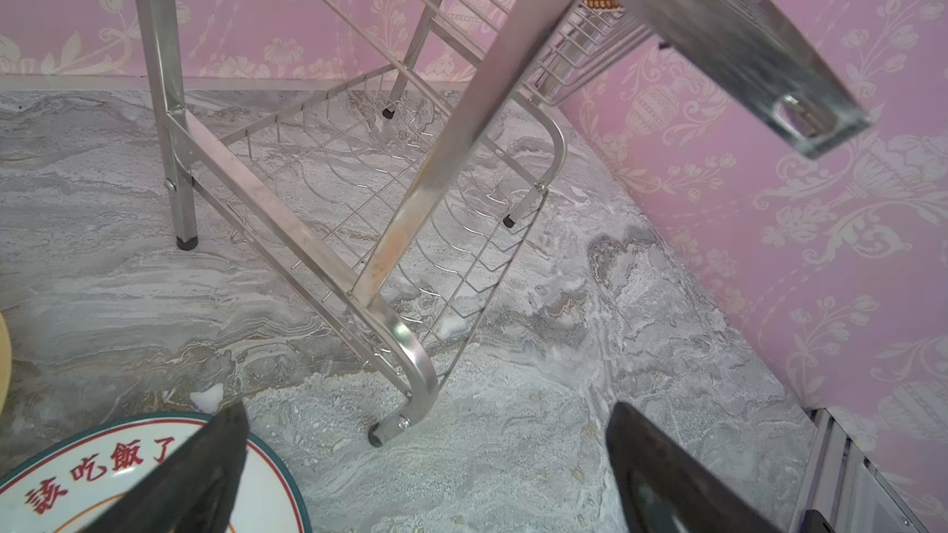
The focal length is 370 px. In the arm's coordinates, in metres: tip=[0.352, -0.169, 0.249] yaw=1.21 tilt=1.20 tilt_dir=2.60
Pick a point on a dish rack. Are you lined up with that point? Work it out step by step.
Dish rack: pixel (381, 186)
Going straight down, the gripper lands at: (290, 501)
Gap right in the picture: about 0.050 m
Gap up in the picture: about 0.301 m
Picture right, in the arm's axes = (cos(yaw), sin(yaw)) = (cos(1.21), sin(1.21)) = (0.353, 0.936)
Picture up, in the arm's axes = (-sin(yaw), cos(yaw)) = (-0.936, 0.353)
Move = gap right * picture right + gap up * picture up = 0.050 * (0.353, 0.936) + 0.301 * (-0.936, 0.353) = (-0.264, 0.153) m
New position = tip + move = (0.352, -0.169) + (-0.264, 0.153) = (0.088, -0.016) m
Distance to move = sqrt((-0.264)^2 + 0.153^2) = 0.305 m
Lined up (within 0.02 m)? 0.305 >= 0.02, so no
